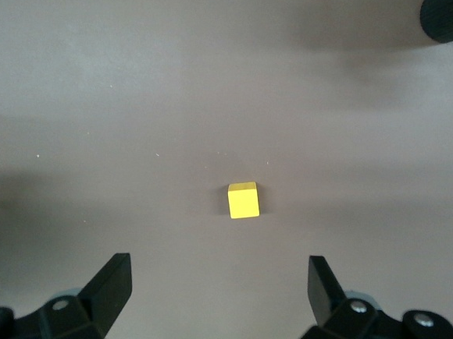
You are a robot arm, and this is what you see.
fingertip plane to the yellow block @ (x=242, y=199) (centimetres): 34.0
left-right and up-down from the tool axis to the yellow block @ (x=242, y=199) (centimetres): right: 1.4; down: 5.9
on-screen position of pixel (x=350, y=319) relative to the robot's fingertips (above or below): below
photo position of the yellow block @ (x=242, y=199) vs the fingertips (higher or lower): higher
